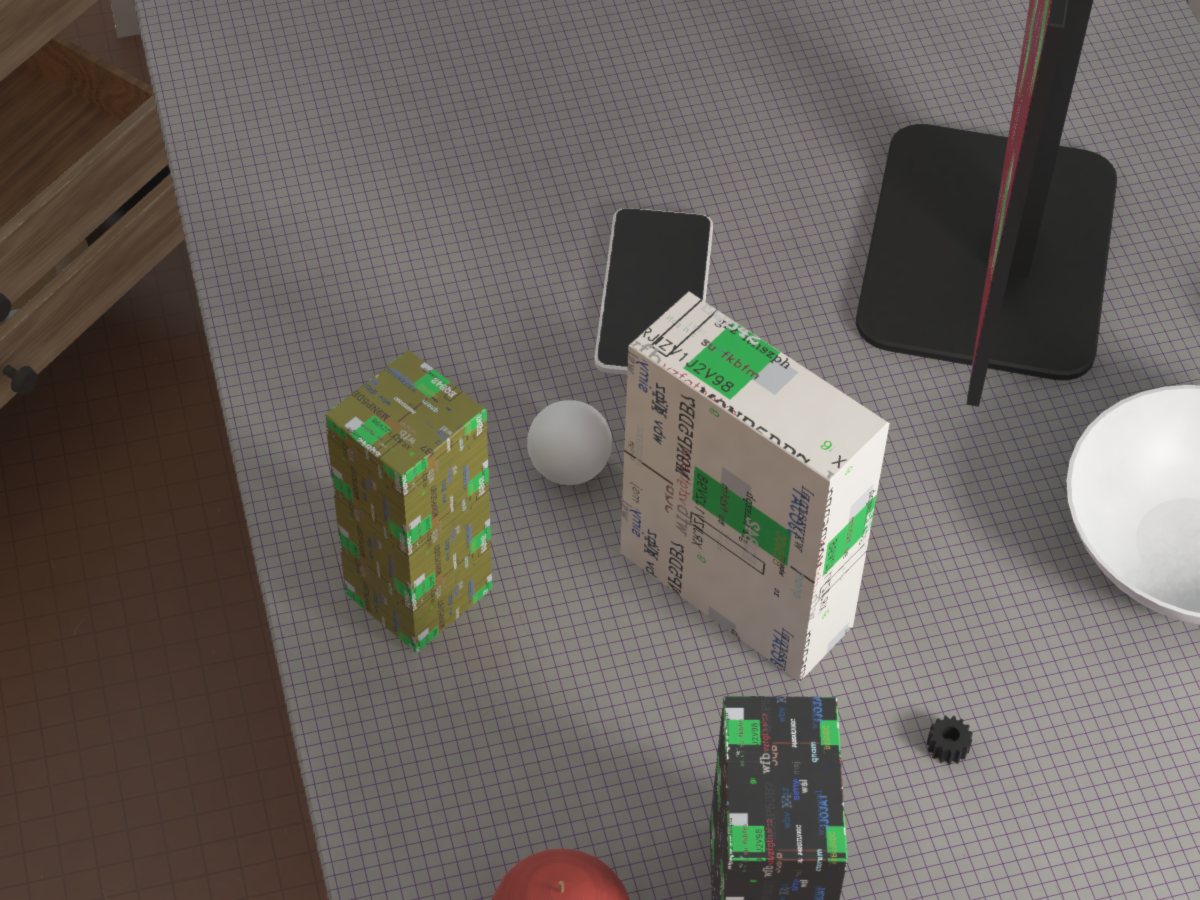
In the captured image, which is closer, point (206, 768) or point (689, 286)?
point (689, 286)

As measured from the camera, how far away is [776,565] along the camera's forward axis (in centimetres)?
153.3

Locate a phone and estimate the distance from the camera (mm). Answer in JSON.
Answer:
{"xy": [648, 276], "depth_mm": 1798}

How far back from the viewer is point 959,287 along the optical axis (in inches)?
70.64

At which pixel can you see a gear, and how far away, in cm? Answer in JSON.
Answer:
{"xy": [945, 746], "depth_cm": 156.3}

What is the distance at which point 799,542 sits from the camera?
1.497 m

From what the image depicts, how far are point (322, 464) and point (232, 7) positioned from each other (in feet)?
1.490

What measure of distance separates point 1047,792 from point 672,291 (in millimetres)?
458

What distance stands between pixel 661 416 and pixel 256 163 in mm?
498

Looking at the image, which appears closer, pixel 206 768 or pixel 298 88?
pixel 298 88

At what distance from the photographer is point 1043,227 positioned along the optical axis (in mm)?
1830

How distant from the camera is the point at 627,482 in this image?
1.596m

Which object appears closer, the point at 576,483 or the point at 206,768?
the point at 576,483

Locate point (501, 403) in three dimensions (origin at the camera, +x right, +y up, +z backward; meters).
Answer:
(-0.068, 0.032, -1.738)

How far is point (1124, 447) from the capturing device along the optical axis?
168.7cm

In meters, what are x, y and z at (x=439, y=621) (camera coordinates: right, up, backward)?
(-0.103, -0.110, -1.613)

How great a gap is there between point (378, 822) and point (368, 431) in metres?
0.248

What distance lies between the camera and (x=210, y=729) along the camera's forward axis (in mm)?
2278

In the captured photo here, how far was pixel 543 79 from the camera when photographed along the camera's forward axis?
6.318ft
